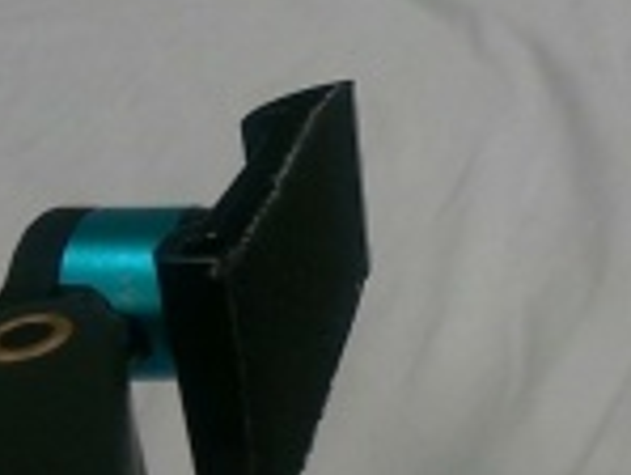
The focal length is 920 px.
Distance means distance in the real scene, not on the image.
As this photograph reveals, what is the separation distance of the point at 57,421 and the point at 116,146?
0.238 meters

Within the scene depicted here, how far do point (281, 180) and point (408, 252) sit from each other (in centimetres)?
15.4

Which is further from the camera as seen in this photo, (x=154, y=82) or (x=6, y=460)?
(x=154, y=82)

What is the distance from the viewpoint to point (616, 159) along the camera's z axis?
9.48 inches

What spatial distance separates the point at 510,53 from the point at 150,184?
0.379 feet

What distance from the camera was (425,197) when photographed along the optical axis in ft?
0.819

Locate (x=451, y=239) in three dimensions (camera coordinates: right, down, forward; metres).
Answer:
(0.035, 0.001, 0.236)

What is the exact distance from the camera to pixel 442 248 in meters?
0.236

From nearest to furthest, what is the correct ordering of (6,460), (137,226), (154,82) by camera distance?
(6,460) < (137,226) < (154,82)

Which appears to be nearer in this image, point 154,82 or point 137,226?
point 137,226

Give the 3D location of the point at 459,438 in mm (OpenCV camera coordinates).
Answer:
(30, 42, 196)

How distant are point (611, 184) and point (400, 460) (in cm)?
9.2

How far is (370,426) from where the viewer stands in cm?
20.4

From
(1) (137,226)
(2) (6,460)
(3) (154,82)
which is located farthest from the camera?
(3) (154,82)

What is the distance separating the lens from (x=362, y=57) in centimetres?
30.4

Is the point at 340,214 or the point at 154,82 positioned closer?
the point at 340,214

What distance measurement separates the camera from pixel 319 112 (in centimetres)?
9.6

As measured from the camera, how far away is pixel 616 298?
20.9 cm

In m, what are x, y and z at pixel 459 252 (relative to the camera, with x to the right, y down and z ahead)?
(0.036, 0.004, 0.232)

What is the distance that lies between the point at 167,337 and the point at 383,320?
0.483 feet

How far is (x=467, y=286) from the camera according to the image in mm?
224

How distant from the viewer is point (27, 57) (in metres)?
0.345

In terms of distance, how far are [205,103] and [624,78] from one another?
13.1cm
